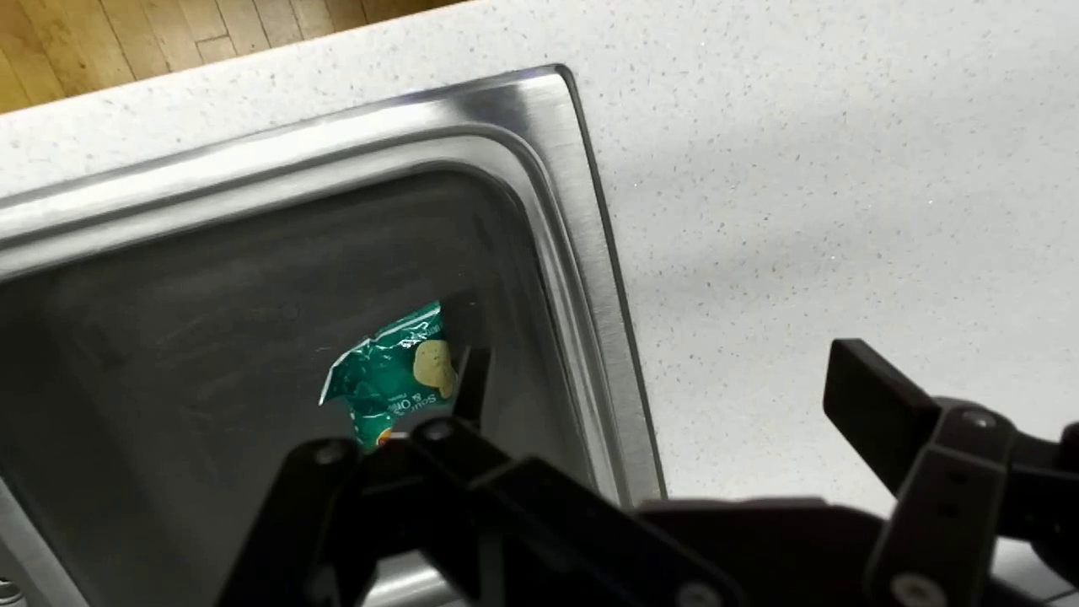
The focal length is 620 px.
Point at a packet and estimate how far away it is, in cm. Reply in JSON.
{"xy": [391, 378], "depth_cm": 47.5}
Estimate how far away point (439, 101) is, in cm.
35.2
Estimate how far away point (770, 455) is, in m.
0.481
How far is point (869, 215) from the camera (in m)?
0.429
